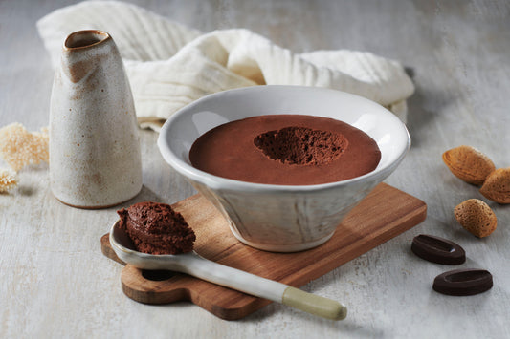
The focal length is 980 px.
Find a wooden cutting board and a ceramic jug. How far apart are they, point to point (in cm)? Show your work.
Wooden cutting board: at (262, 264), depth ≈ 56.1 cm
Ceramic jug: at (92, 125), depth ≈ 60.8 cm
Difference across the image ≈ 13.3 cm
Depth difference = 60.8 − 56.1 = 4.7 cm
Total distance = √(difference across the image² + depth difference²) = √(13.3² + 4.7²) = 14.1 cm
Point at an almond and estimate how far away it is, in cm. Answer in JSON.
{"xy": [468, 164], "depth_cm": 66.1}
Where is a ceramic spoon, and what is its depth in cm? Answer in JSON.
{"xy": [225, 278], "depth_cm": 53.4}
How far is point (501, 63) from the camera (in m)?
0.87
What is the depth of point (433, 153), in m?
0.72
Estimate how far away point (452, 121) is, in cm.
76.8
